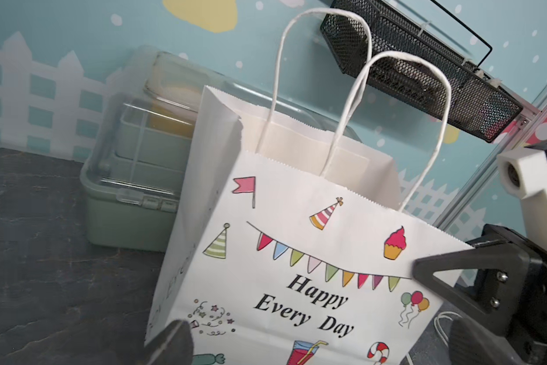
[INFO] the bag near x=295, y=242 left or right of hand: left
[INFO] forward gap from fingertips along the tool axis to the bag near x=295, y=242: 9 cm
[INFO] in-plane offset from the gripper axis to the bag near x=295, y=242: left: 1 cm; down: 4 cm
